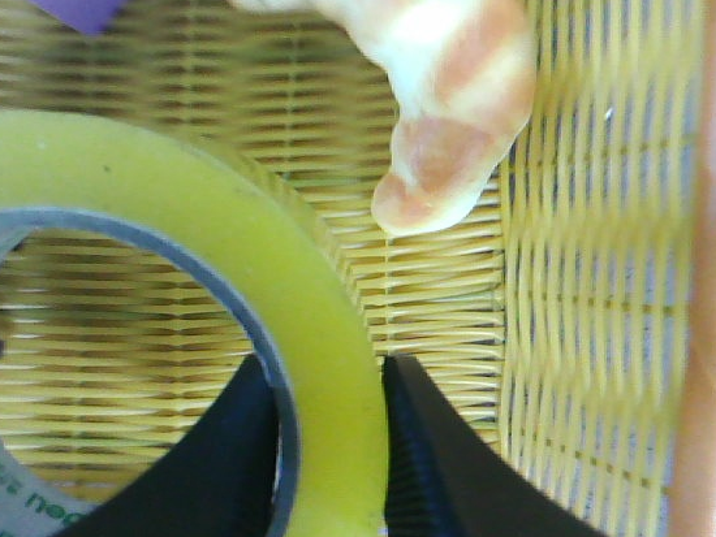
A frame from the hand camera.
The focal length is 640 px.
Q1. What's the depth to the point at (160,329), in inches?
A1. Maybe 8.3 in.

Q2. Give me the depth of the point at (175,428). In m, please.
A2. The camera is 0.212 m from the point at (175,428).

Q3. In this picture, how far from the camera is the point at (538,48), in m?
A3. Maybe 0.201 m.

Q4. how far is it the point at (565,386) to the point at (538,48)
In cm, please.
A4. Just about 10.4 cm.

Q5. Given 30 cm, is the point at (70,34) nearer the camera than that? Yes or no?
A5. Yes

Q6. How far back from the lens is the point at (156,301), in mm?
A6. The point at (156,301) sits about 210 mm away.

